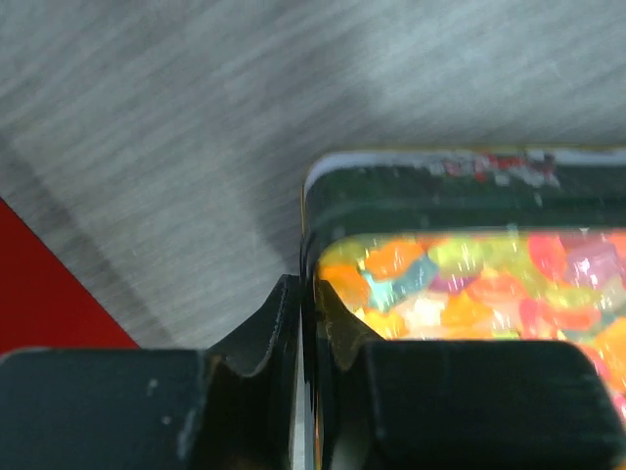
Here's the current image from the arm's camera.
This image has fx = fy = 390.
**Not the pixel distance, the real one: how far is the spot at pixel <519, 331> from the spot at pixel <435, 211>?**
7.8 cm

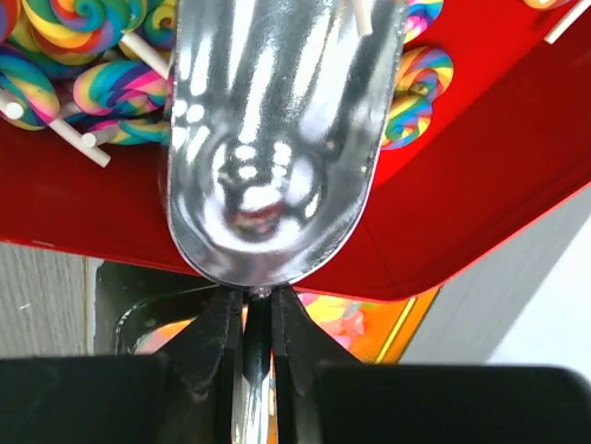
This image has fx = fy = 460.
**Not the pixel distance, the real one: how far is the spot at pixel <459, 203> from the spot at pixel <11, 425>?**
17.5 cm

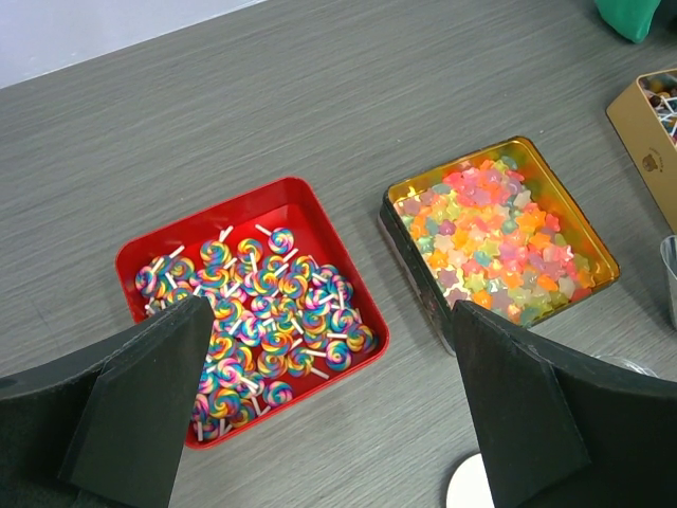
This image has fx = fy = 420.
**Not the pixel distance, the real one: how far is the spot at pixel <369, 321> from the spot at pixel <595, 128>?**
37.2 cm

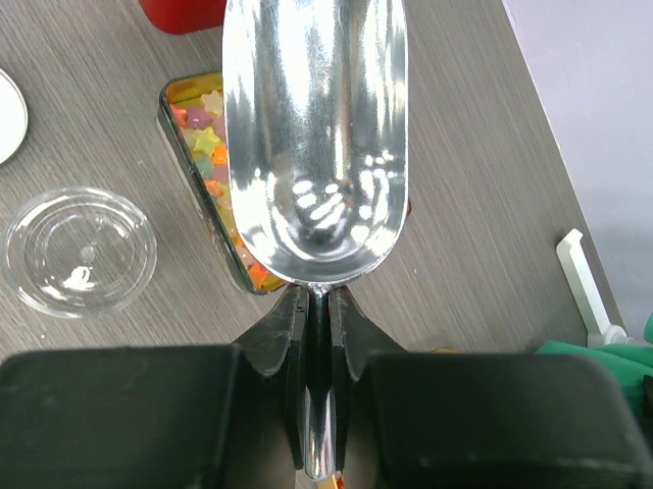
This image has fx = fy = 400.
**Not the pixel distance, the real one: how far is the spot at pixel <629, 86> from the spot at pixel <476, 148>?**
19.5 cm

